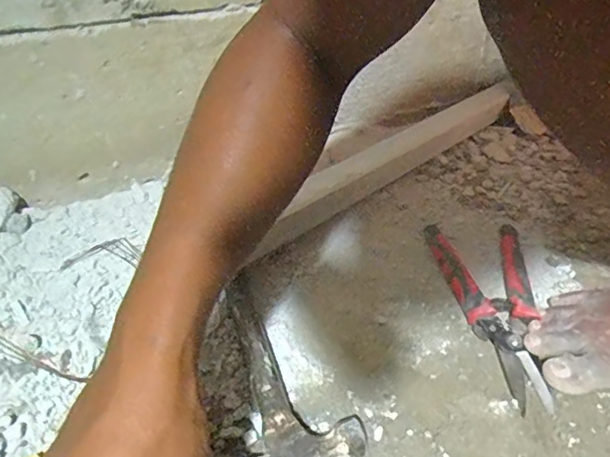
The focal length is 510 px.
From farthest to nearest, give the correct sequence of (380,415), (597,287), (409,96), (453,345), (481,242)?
(409,96), (481,242), (597,287), (453,345), (380,415)

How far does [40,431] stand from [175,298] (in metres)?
0.209

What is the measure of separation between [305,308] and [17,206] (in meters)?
0.347

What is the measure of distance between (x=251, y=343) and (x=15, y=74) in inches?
14.38

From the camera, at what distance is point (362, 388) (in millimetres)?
399

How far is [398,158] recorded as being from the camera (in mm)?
615

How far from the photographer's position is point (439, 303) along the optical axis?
47.6cm

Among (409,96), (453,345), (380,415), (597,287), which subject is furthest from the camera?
(409,96)

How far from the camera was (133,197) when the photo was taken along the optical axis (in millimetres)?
620

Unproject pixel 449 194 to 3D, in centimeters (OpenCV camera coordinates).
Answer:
(18.0, -4.2, 63.1)

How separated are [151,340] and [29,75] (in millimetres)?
404

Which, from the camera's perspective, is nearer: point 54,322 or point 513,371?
point 513,371

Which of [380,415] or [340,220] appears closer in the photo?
[380,415]

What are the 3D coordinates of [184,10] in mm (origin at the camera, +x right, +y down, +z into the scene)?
(-128, -233, 556)

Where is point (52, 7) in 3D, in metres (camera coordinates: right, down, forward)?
(-0.240, -0.211, 0.502)

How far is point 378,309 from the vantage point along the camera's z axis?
47.3 centimetres

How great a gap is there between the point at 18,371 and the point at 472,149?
1.956 feet

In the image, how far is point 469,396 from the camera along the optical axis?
0.394 meters

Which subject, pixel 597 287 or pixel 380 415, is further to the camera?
pixel 597 287

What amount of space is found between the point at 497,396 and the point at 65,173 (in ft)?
1.662

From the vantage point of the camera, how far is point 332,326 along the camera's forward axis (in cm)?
45.8

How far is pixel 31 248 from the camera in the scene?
56.7cm

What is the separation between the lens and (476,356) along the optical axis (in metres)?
0.426
